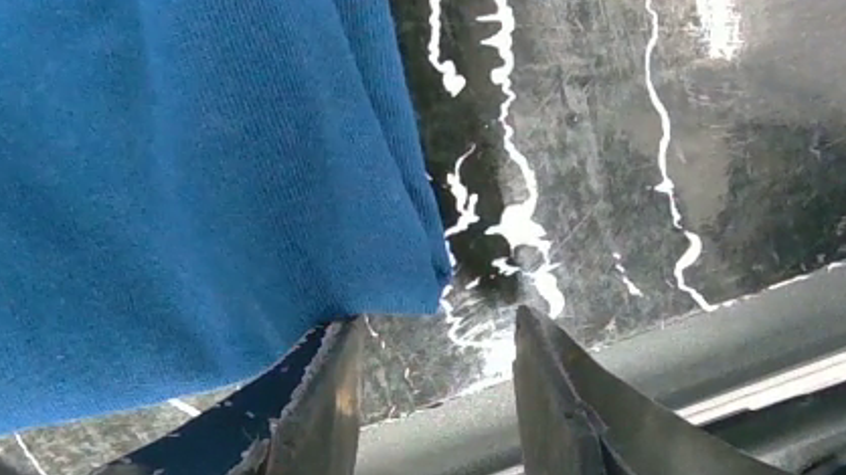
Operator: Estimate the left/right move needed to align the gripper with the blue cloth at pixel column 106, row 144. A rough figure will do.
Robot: 51 mm left
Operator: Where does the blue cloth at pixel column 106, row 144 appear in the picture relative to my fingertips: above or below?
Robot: Above
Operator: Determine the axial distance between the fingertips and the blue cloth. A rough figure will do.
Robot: Roughly 8 mm
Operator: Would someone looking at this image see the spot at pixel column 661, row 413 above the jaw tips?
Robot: No
